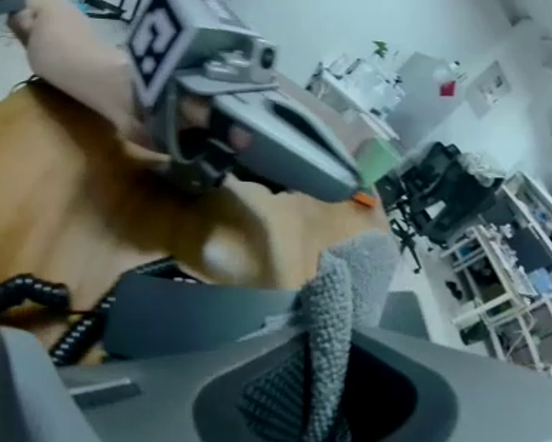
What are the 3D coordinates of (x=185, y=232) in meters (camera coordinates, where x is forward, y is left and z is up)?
(0.186, 0.078, -0.010)

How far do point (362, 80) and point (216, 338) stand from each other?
1609 millimetres

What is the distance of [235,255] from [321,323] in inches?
4.73

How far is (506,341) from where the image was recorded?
1492 millimetres

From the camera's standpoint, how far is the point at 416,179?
6.389 feet

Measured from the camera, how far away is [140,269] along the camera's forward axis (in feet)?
0.462

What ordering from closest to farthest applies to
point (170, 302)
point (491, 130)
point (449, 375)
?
point (449, 375)
point (170, 302)
point (491, 130)

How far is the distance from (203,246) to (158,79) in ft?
0.422

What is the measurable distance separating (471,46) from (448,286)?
278.2cm

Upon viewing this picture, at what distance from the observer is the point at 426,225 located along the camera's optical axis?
4.888ft

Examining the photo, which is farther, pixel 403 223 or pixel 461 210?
pixel 403 223

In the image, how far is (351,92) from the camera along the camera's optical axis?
1.222m

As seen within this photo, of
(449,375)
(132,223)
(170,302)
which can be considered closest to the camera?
(449,375)

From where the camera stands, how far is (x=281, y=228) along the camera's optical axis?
245mm

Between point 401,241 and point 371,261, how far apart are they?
219.7 cm

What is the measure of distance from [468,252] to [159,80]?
3.382 meters

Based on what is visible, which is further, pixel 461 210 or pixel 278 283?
pixel 461 210

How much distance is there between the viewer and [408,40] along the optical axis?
1422mm

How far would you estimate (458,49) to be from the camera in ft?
4.203

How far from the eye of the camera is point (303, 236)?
25.7 centimetres

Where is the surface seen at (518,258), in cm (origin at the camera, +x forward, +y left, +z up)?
(140.3, -257.3, -45.2)

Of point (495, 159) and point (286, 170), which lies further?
point (495, 159)

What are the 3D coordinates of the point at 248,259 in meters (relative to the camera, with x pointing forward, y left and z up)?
(0.202, 0.026, -0.035)
